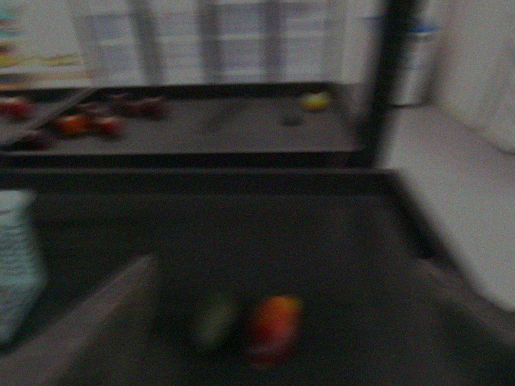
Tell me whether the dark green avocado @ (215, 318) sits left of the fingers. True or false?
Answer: True.
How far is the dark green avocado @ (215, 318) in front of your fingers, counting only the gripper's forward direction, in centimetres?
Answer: ~25.6 centimeters.
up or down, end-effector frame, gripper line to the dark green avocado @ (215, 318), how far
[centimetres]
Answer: Down: 34.0 centimeters.
